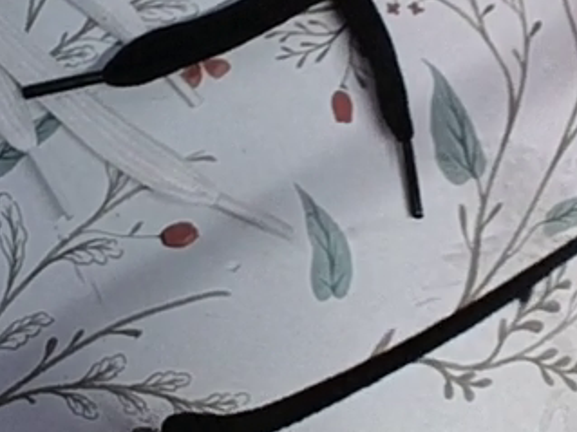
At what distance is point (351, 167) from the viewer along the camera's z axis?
0.145 metres

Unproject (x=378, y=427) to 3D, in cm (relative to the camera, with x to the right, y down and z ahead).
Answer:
(2.2, 4.9, 13.8)

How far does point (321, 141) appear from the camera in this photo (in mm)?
144

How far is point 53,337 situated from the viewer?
12.5 centimetres

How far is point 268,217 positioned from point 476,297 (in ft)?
0.182

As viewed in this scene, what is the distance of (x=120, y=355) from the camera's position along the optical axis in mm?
128

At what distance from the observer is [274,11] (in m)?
0.140

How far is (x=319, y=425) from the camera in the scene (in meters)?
0.135

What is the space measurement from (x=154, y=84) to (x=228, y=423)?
0.259ft

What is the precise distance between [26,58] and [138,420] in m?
0.086

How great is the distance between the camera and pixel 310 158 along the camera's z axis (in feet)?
0.470

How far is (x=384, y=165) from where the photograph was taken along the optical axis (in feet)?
0.482

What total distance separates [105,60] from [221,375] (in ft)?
0.252

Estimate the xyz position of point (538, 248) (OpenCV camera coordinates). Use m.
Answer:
(0.065, 0.010, 0.153)

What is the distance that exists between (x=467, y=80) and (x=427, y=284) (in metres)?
0.054

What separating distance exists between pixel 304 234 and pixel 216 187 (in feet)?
0.075

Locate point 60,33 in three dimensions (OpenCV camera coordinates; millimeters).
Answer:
(-53, -43, 134)

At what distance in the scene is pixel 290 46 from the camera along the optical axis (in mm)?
146
